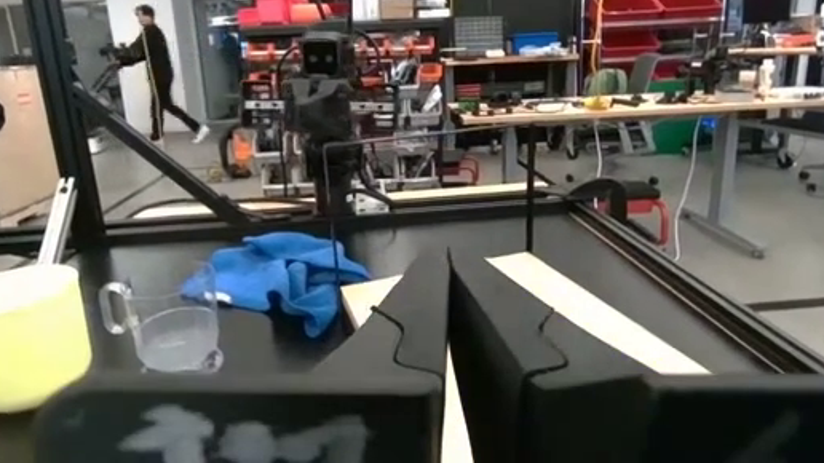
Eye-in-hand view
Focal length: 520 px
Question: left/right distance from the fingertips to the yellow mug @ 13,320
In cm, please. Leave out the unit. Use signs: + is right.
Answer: -29.0

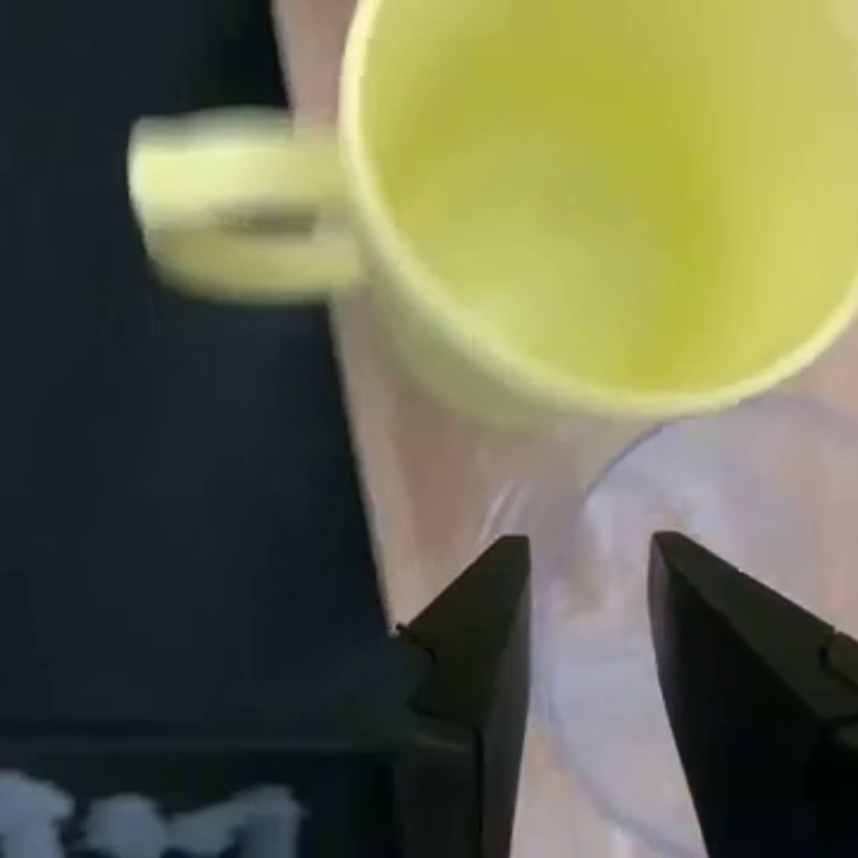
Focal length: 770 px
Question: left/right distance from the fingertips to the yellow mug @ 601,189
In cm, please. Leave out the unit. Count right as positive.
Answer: 1.1

